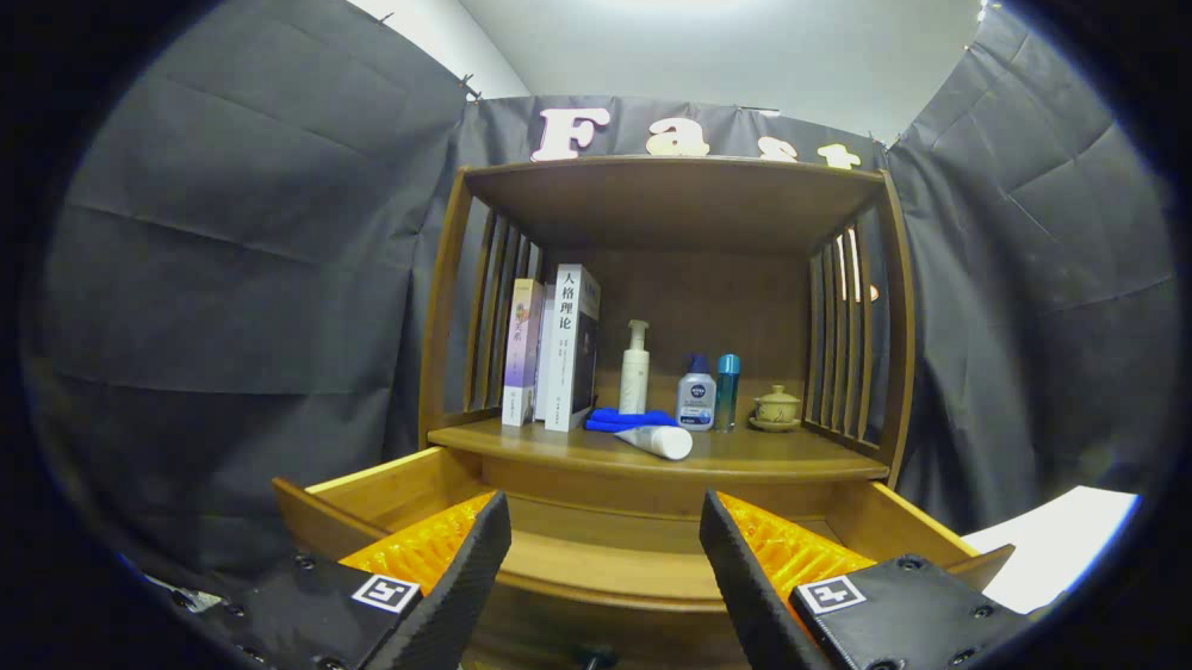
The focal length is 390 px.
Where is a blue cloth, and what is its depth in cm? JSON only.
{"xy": [608, 420], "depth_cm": 57.0}
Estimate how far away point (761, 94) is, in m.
2.077
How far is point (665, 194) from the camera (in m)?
0.511
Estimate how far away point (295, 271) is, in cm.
69.7
